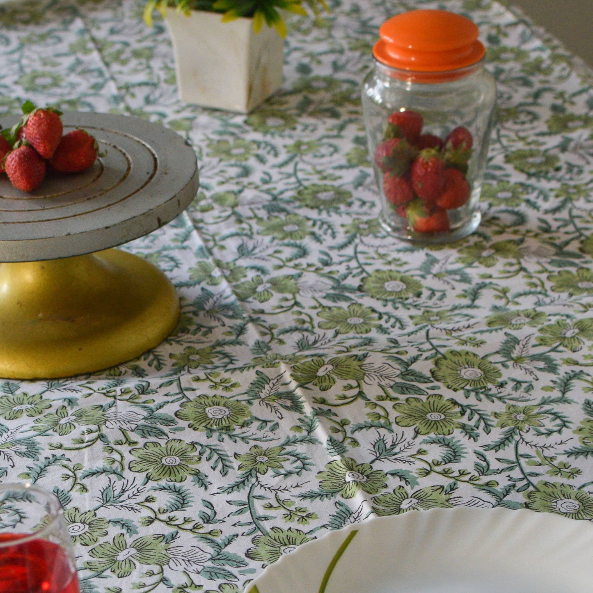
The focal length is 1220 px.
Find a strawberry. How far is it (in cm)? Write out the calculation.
Position in the image: (428, 174)
Edges: (427, 201), (429, 148)
Size in the image = √((429 - 427)² + (201 - 148)²) = 53 px
Physical size ≈ 3.8 cm
Depth = focal length · physical size / size in the image = 1220 · 3.8 / 53 = 87.5 cm
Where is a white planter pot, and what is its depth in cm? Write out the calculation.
Position in the image: (224, 60)
Edges: (167, 26), (280, 85)
Size in the image = √((280 - 167)² + (85 - 26)²) = 127 px
Physical size ≈ 11.3 cm
Depth = focal length · physical size / size in the image = 1220 · 11.3 / 127 = 108.6 cm
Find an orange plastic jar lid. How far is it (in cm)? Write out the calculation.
Position in the image: (429, 42)
Edges: (376, 42), (483, 45)
Size in the image = √((483 - 376)² + (45 - 42)²) = 107 px
Physical size ≈ 7.4 cm
Depth = focal length · physical size / size in the image = 1220 · 7.4 / 107 = 84.4 cm
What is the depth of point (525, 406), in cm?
74.4
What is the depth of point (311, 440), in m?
0.726
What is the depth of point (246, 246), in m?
0.927
